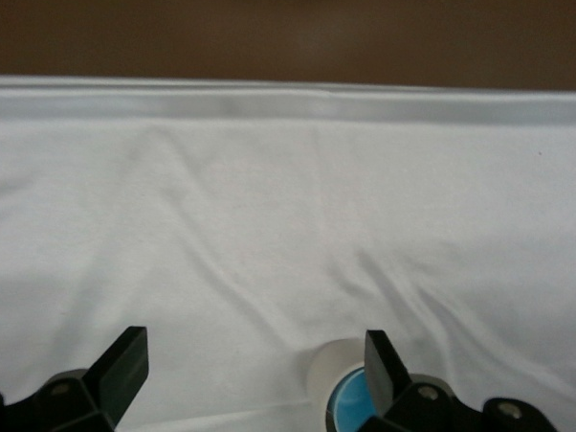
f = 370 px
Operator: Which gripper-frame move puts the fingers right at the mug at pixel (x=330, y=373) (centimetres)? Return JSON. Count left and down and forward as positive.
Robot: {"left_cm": -5.5, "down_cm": 10.3, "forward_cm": 16.1}
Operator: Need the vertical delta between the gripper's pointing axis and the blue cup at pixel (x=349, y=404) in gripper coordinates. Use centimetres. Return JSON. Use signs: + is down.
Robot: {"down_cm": 11.3}
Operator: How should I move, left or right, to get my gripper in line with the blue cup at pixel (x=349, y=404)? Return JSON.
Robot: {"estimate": "right"}
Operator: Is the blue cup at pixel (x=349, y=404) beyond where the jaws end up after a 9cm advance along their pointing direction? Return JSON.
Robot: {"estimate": true}
